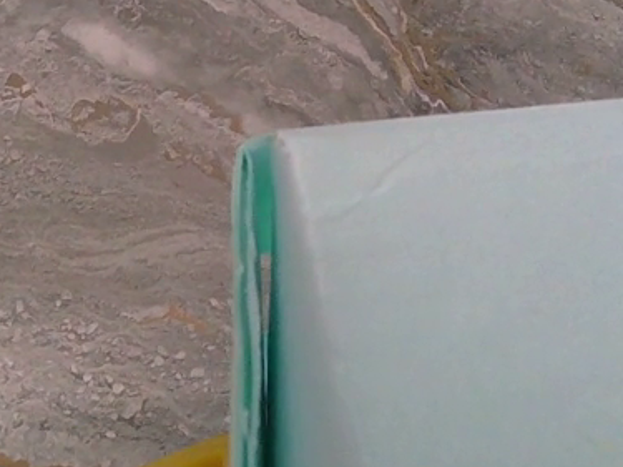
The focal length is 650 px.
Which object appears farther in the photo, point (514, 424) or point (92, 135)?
point (92, 135)

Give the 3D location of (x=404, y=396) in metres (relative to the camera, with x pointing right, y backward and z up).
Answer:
(0.010, -0.073, -0.018)

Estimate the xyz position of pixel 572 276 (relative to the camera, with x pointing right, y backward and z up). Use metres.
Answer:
(0.034, -0.088, -0.006)

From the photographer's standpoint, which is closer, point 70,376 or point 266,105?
point 70,376

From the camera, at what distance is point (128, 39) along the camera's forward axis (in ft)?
0.720

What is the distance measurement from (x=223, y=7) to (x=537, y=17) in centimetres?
13.8

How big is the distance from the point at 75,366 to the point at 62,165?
63 millimetres

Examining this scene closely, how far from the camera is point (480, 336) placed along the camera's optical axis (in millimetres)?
80

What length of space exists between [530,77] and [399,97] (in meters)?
0.063

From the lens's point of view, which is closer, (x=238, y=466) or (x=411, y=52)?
(x=238, y=466)

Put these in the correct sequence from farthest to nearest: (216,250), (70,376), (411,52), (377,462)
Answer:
(411,52)
(216,250)
(70,376)
(377,462)

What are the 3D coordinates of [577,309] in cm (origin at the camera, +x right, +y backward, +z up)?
(3.3, -8.4, -1.0)

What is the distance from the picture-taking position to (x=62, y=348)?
0.191 meters

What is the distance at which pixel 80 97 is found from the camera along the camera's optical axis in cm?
20.9

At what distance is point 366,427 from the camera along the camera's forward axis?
0.229 feet

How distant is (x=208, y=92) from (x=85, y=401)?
110mm

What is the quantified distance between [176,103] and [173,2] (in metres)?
0.039

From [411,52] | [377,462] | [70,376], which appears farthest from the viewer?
[411,52]

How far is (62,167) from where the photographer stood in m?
0.202

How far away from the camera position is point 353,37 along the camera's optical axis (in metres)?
0.250

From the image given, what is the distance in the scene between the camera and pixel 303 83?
23.9 centimetres

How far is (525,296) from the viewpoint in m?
0.085

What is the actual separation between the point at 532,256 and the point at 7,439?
15.8 centimetres
